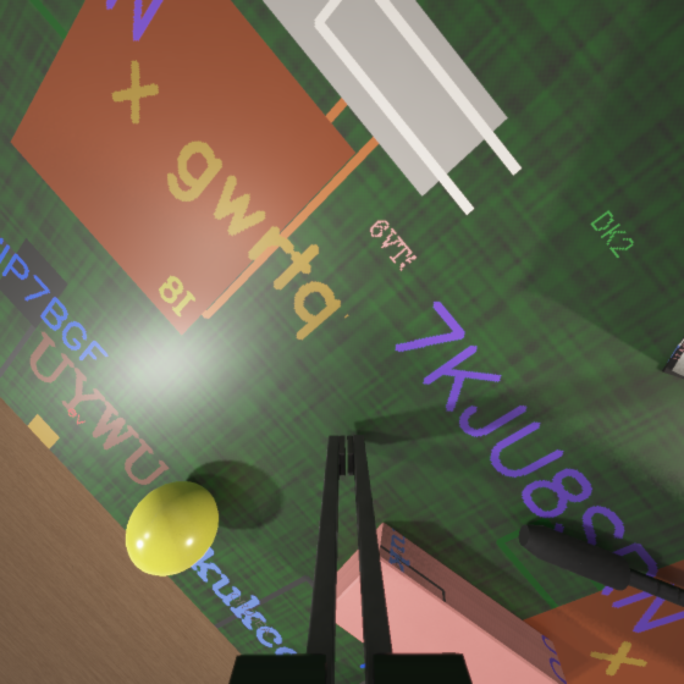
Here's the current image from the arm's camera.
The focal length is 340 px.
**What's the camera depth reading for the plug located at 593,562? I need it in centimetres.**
approximately 13.3 cm

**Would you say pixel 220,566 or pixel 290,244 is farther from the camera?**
pixel 220,566

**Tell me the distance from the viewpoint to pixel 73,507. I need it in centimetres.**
approximately 153.6 cm

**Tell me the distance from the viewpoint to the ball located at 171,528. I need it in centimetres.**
approximately 14.8 cm

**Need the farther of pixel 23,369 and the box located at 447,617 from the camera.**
pixel 23,369

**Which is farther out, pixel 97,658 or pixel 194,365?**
pixel 97,658

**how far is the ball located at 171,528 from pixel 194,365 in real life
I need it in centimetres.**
approximately 7.1 cm

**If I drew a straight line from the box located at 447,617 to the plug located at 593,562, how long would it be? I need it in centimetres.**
approximately 6.2 cm

